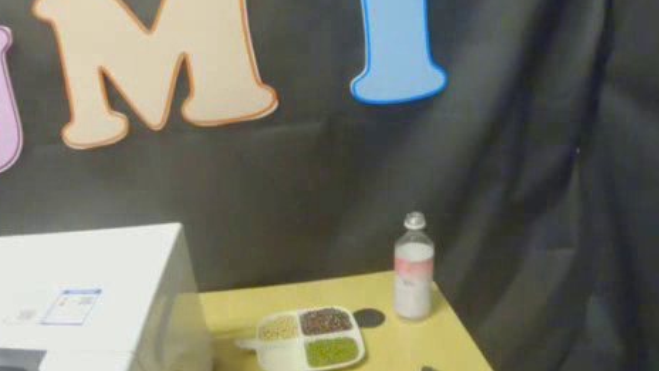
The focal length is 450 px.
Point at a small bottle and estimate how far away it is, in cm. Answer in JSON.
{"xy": [414, 255], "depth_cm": 64.0}
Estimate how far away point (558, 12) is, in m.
0.621
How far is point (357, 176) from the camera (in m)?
0.750
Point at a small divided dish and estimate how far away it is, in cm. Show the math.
Location: (306, 340)
Edge pixels: (252, 349), (359, 333)
Size in the image = sqrt((359 - 252)^2 + (349 - 333)^2) = 108 px
True size ≈ 16.4 cm
Distance = focal length * true size / size in the image = 450 * 16.4 / 108 = 68.3 cm
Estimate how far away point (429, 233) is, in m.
0.788
